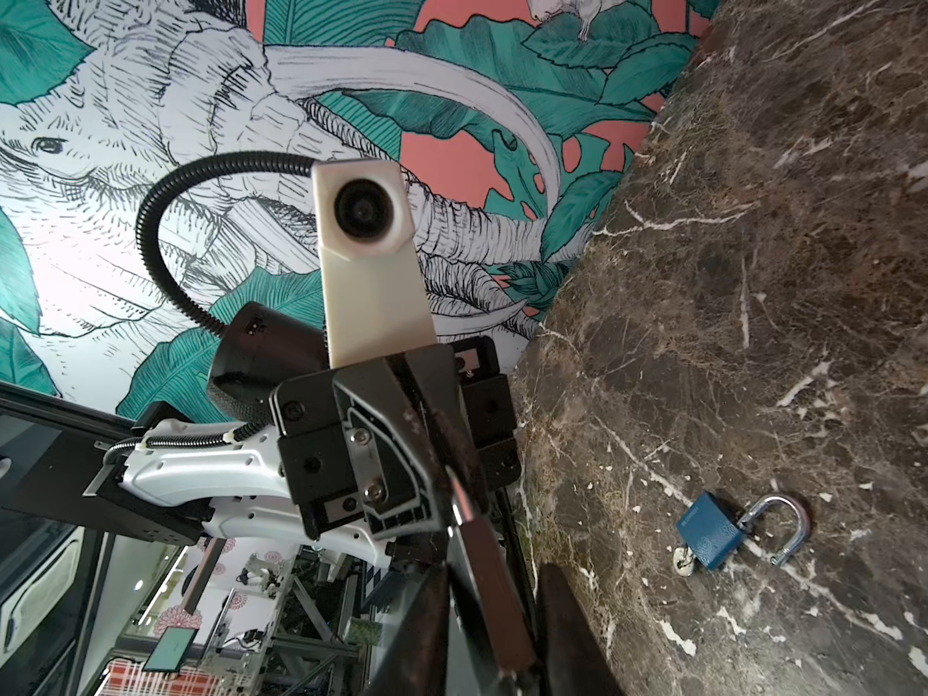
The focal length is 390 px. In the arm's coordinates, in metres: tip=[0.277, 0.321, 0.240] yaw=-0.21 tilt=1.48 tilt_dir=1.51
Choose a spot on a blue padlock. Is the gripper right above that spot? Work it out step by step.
Blue padlock: pixel (709, 537)
Where the gripper would land: below the image
Offset right in the image ≈ -0.048 m
Offset up in the image ≈ 0.101 m
Image right, in the arm's axes = (cos(yaw), sin(yaw)) = (cos(-0.21), sin(-0.21)) = (0.978, -0.208)
Image up, in the arm's axes = (-sin(yaw), cos(yaw)) = (0.208, 0.978)
Move = offset right × image right + offset up × image up = -0.048 × (0.978, -0.208) + 0.101 × (0.208, 0.978) = (-0.026, 0.109) m
Target = tip + move = (0.277, 0.321) + (-0.026, 0.109) = (0.251, 0.430) m
Length of the move = √((-0.026)² + 0.109²) = 0.112 m
Lined up (within 0.02 m)? 0.112 ≥ 0.02, so no
